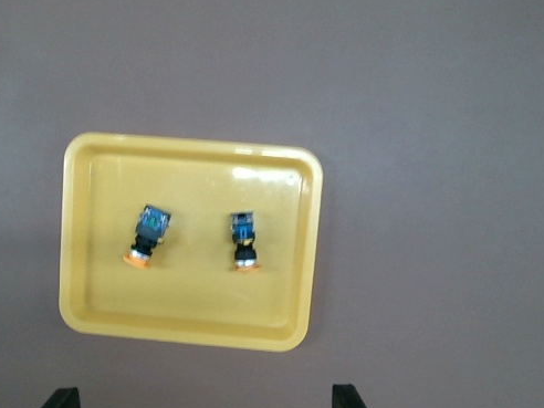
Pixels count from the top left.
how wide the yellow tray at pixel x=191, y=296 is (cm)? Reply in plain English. The breadth of the yellow tray at pixel x=191, y=296 is about 33.0 cm.
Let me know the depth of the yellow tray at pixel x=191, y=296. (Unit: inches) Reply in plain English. In this image, the depth of the yellow tray at pixel x=191, y=296 is roughly 23.1 in.
